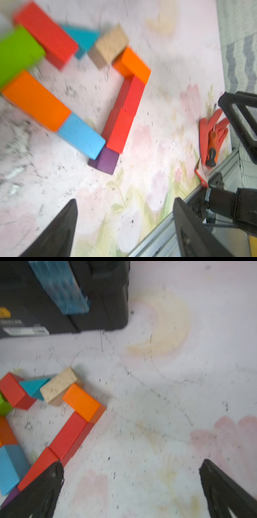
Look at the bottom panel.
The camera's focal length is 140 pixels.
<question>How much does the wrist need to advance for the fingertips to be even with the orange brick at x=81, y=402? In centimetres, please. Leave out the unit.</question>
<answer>12.4</answer>
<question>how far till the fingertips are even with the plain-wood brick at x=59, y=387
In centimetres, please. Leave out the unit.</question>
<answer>14.5</answer>
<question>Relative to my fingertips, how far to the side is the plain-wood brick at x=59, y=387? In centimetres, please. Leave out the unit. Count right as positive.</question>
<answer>-11.5</answer>
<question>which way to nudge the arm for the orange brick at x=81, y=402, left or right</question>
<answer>left</answer>
